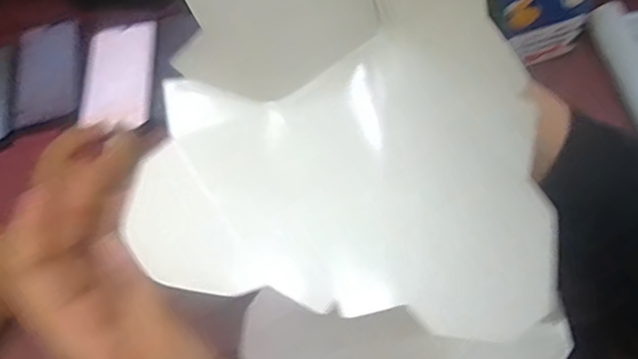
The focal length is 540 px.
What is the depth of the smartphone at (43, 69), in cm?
63.9
